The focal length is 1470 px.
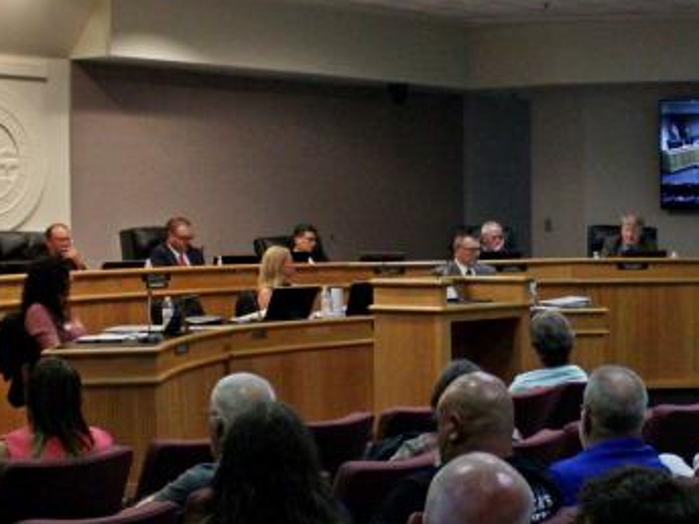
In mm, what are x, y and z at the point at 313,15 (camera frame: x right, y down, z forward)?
(-338, -2520, 15345)

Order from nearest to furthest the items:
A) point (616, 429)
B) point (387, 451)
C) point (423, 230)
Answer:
1. point (616, 429)
2. point (387, 451)
3. point (423, 230)

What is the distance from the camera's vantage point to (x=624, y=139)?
16.8 m

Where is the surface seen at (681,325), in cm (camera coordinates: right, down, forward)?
(291, 56, 1265)

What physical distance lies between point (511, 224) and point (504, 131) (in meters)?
1.20

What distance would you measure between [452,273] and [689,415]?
5.18m

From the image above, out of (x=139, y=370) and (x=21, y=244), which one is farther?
(x=21, y=244)

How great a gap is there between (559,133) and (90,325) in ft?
25.1

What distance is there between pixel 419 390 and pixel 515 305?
3.59 ft

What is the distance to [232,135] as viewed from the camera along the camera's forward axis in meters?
15.8

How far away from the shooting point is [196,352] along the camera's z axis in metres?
8.06

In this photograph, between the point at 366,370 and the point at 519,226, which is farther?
the point at 519,226

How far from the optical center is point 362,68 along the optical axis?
52.0 feet

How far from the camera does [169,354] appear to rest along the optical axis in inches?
304

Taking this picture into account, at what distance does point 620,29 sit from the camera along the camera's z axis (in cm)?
1603

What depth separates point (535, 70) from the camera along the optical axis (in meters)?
16.6

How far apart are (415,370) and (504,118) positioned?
9.77 metres

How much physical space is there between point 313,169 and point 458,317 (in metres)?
7.29

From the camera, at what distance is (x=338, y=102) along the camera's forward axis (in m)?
16.9

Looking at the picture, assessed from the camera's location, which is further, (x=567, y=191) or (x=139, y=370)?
(x=567, y=191)

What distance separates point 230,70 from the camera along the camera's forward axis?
1491 centimetres

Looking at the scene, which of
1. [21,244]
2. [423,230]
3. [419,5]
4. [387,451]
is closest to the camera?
[387,451]

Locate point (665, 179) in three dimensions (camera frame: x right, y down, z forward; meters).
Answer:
(3.57, -0.94, 16.41)
